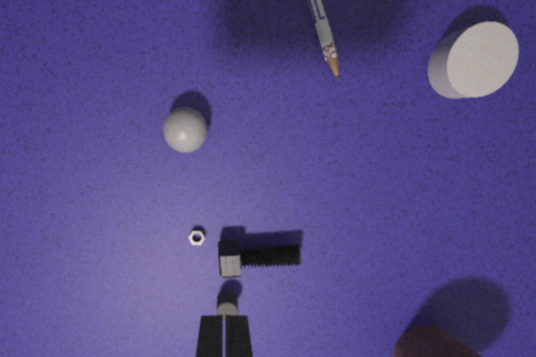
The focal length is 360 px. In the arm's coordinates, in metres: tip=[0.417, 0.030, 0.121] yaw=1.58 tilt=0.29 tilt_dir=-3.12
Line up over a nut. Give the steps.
Nut: pixel (196, 241)
Spot straight below the gripper: (225, 199)
Offset right in the picture: about -0.026 m
Offset up in the picture: about -0.039 m
Picture right, in the arm's axes = (cos(yaw), sin(yaw)) = (cos(1.58), sin(1.58)) = (-0.009, 1.000)
Picture up, in the arm's axes = (-sin(yaw), cos(yaw)) = (-1.000, -0.009)
Move = offset right * picture right + offset up * picture up = -0.026 * (-0.009, 1.000) + (-0.039) * (-1.000, -0.009) = (0.039, -0.026) m
New position = tip + move = (0.417, 0.030) + (0.039, -0.026) = (0.456, 0.004) m
Length of the move = sqrt(0.039^2 + (-0.026)^2) = 0.047 m
Lined up before the move (within 0.02 m)? 0.047 >= 0.02, so no
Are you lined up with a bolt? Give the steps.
Bolt: pixel (258, 256)
Spot straight below the gripper: (225, 199)
Offset right in the picture: about 0.029 m
Offset up in the picture: about -0.046 m
Picture right, in the arm's axes = (cos(yaw), sin(yaw)) = (cos(1.58), sin(1.58)) = (-0.009, 1.000)
Picture up, in the arm's axes = (-sin(yaw), cos(yaw)) = (-1.000, -0.009)
Move = offset right * picture right + offset up * picture up = 0.029 * (-0.009, 1.000) + (-0.046) * (-1.000, -0.009) = (0.046, 0.029) m
New position = tip + move = (0.417, 0.030) + (0.046, 0.029) = (0.463, 0.059) m
Length of the move = sqrt(0.046^2 + 0.029^2) = 0.054 m
Lined up (within 0.02 m)? 0.054 >= 0.02, so no
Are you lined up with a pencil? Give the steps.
Pencil: pixel (319, 17)
Spot straight below the gripper: (225, 199)
Offset right in the picture: about 0.069 m
Offset up in the picture: about 0.139 m
Picture right, in the arm's axes = (cos(yaw), sin(yaw)) = (cos(1.58), sin(1.58)) = (-0.009, 1.000)
Picture up, in the arm's axes = (-sin(yaw), cos(yaw)) = (-1.000, -0.009)
Move = offset right * picture right + offset up * picture up = 0.069 * (-0.009, 1.000) + 0.139 * (-1.000, -0.009) = (-0.140, 0.068) m
New position = tip + move = (0.417, 0.030) + (-0.140, 0.068) = (0.277, 0.098) m
Length of the move = sqrt((-0.140)^2 + 0.068^2) = 0.156 m
Lined up (within 0.02 m)? 0.156 >= 0.02, so no
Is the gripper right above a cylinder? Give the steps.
Cylinder: pixel (227, 303)
Spot straight below the gripper: (225, 199)
Offset right in the picture: about 0.001 m
Offset up in the picture: about -0.089 m
Picture right, in the arm's axes = (cos(yaw), sin(yaw)) = (cos(1.58), sin(1.58)) = (-0.009, 1.000)
Picture up, in the arm's axes = (-sin(yaw), cos(yaw)) = (-1.000, -0.009)
Move = offset right * picture right + offset up * picture up = 0.001 * (-0.009, 1.000) + (-0.089) * (-1.000, -0.009) = (0.089, 0.002) m
New position = tip + move = (0.417, 0.030) + (0.089, 0.002) = (0.506, 0.032) m
Length of the move = sqrt(0.089^2 + 0.002^2) = 0.089 m
Lined up (within 0.02 m)? 0.089 >= 0.02, so no
